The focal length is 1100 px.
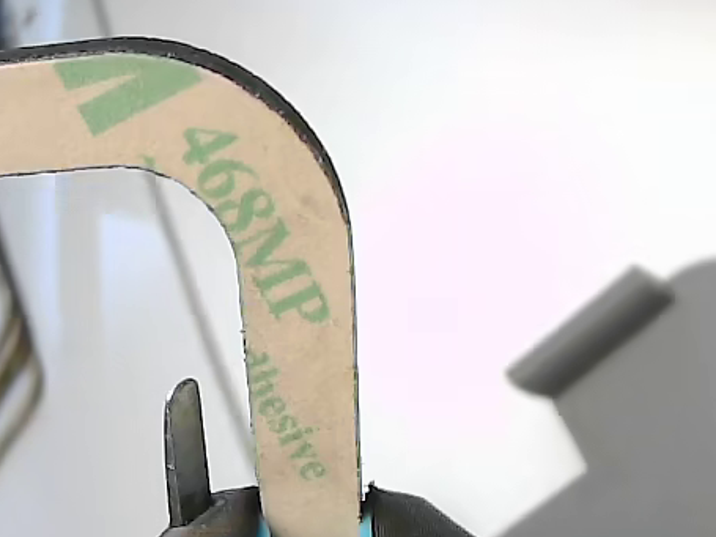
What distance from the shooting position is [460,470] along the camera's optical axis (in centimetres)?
42.1

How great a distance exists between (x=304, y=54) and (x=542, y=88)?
152mm

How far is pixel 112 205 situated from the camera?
0.665m

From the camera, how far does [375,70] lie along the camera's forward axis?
1.670 feet

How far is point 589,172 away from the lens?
0.416 m

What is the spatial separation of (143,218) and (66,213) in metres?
0.096

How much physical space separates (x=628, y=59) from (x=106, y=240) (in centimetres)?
36.7

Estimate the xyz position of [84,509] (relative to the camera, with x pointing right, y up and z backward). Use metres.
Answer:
(-0.163, -0.141, -0.612)

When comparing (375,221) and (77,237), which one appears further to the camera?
(77,237)

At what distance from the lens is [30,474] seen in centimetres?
65.9

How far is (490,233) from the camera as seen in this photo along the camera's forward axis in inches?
17.35

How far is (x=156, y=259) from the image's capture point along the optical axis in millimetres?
616

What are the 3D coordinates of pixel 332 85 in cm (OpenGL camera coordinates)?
(-1.2, 8.9, -52.6)

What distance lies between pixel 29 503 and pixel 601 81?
1.466ft

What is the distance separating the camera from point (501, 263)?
433mm

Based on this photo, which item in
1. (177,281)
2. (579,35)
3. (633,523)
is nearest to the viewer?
(633,523)

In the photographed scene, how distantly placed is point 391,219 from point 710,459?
216mm

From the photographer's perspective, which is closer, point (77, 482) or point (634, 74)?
point (634, 74)

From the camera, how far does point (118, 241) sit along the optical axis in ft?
2.135

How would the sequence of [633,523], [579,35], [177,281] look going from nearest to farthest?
1. [633,523]
2. [579,35]
3. [177,281]

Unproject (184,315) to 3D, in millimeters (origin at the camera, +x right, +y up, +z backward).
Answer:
(-94, -25, -584)

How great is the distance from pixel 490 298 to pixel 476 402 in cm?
4.2

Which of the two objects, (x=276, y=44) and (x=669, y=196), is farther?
(x=276, y=44)
